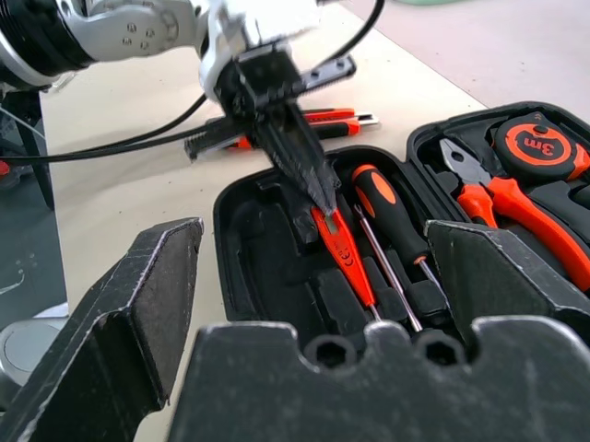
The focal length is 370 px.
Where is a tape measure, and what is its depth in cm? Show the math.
Pixel: (536, 143)
Edge pixels: (501, 124), (570, 179)
Span in the image = √((570 - 501)² + (179 - 124)²) = 88 px
True span ≈ 6.3 cm
Depth = focal length × true span / span in the image = 370 × 6.3 / 88 = 26.5 cm
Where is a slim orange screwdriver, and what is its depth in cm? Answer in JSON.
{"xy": [346, 253], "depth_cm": 23.1}
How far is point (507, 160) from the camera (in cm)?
26.4
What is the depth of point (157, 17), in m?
0.243
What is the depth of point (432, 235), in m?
0.099
